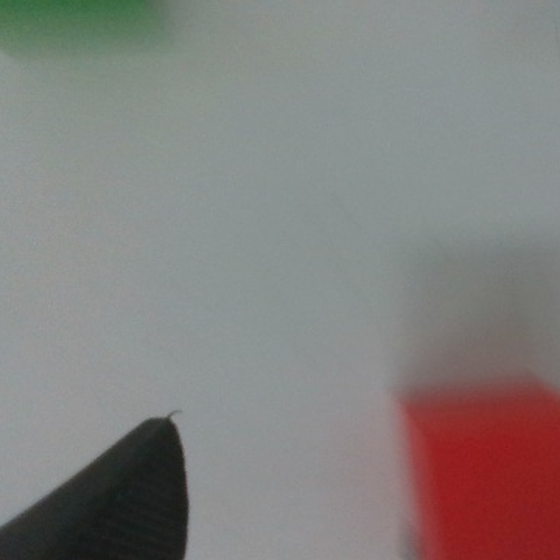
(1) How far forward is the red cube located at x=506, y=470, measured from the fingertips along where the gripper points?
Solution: 0.062 metres
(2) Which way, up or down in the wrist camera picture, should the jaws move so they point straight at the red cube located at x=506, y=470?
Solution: down
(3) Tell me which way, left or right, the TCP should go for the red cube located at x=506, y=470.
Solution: right
